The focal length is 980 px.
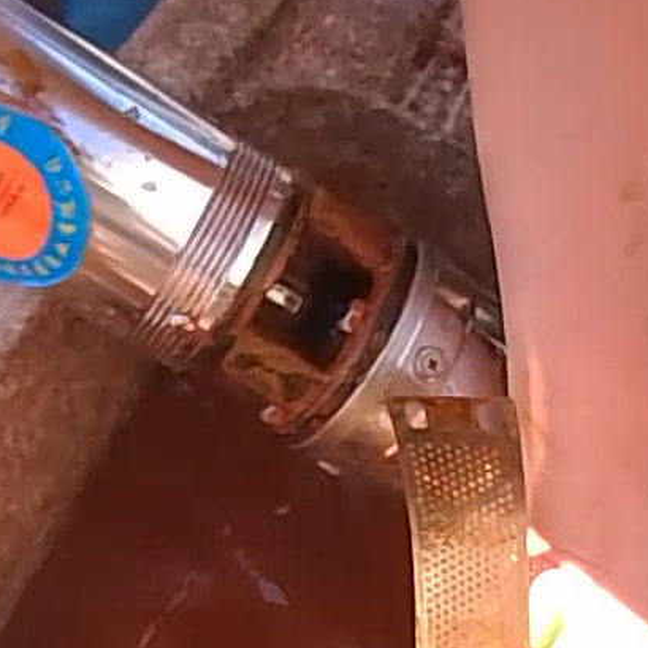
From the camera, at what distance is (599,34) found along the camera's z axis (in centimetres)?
29.3

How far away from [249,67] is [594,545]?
0.915 ft

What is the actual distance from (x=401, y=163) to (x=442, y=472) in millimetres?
236

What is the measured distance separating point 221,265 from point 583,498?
144mm

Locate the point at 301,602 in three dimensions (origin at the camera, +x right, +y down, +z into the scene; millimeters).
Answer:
(-12, 151, 514)

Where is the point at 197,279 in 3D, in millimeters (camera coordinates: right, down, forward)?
(-44, -14, 339)

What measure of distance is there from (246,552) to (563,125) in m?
0.280

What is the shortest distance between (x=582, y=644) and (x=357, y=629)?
0.719 feet

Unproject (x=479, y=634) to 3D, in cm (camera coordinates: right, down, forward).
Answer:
(5.3, 10.7, 32.9)

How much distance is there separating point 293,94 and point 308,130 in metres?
0.028

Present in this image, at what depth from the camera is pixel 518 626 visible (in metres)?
0.324

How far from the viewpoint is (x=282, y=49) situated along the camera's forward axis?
48.6cm

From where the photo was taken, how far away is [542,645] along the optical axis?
1.056ft

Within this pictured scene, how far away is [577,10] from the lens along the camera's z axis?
0.293 m

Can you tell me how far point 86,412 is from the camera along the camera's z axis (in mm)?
472

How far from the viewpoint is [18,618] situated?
458 millimetres

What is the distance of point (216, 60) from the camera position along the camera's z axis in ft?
1.520

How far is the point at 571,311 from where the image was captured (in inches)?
12.24
